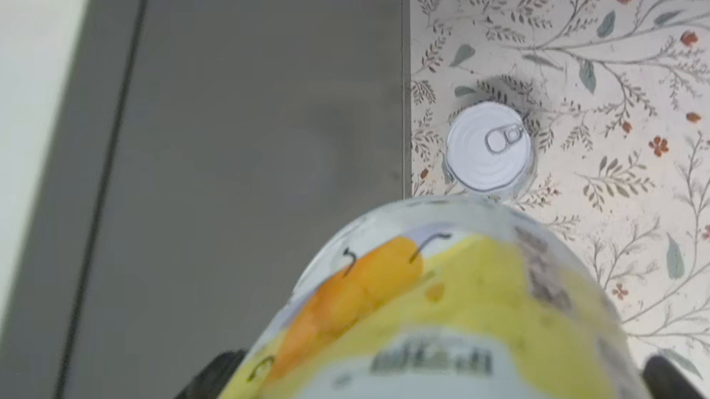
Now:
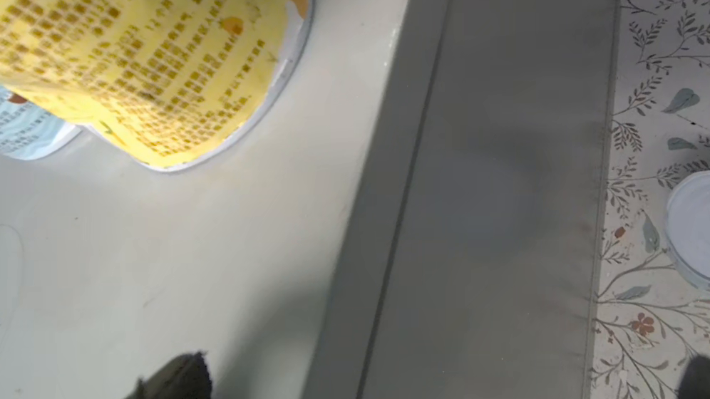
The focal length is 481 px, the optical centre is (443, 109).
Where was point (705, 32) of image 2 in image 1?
out of view
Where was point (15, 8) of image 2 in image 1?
out of view
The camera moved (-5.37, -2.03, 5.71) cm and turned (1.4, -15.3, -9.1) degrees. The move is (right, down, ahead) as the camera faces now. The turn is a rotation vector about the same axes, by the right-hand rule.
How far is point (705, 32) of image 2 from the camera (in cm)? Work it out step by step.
Same point in image 1: out of view, so can't triangulate
Depth by eye ≈ 45.1 cm
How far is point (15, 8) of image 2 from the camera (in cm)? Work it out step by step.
Same point in image 1: out of view, so can't triangulate
Depth by eye ≈ 8.6 cm
